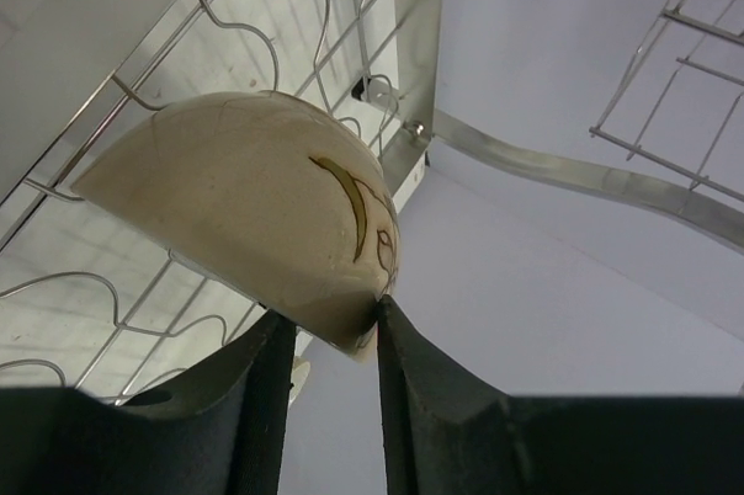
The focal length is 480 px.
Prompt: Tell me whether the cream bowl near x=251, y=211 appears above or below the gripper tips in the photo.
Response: above

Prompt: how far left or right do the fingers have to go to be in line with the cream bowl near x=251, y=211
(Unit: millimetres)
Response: left: 18 mm

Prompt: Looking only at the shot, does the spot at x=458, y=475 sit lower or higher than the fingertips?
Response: lower

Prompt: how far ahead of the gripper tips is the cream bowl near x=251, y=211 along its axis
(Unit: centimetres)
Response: 0.7 cm

